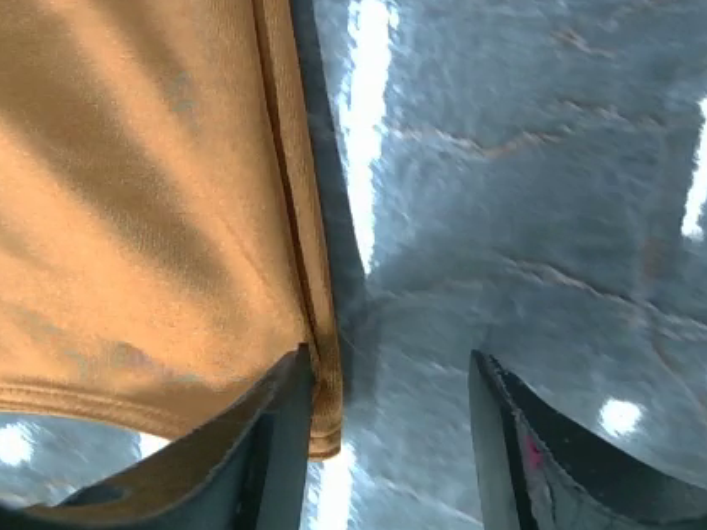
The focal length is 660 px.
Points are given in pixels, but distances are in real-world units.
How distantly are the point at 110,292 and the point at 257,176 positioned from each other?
0.059 m

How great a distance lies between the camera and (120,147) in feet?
0.550

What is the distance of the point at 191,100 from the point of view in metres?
0.156

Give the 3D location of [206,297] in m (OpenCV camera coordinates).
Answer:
(-0.037, 0.009, 0.172)

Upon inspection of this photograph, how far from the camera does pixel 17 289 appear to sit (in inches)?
7.79

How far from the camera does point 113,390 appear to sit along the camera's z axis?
197 millimetres

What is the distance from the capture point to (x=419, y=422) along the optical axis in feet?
0.543

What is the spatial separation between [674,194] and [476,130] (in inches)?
1.64

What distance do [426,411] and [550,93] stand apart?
0.081 m

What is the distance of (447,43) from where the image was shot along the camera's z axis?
0.134 metres

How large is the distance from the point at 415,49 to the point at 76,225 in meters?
0.101

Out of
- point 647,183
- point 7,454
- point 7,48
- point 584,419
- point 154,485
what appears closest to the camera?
point 154,485

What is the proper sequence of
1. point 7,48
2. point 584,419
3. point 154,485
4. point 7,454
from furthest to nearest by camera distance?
point 7,454, point 7,48, point 584,419, point 154,485

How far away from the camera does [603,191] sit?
13.2cm

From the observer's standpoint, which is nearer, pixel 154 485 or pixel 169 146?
pixel 154 485

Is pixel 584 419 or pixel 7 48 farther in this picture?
pixel 7 48

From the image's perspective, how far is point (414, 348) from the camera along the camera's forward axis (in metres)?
0.159

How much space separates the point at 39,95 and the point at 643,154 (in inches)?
5.69

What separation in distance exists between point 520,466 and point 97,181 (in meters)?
0.131

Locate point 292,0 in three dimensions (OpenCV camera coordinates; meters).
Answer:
(-0.013, -0.056, 0.142)

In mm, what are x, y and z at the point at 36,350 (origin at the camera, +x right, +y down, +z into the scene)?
(-95, 26, 203)

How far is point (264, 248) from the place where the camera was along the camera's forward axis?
15.9cm

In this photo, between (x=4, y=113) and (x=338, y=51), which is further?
(x=4, y=113)
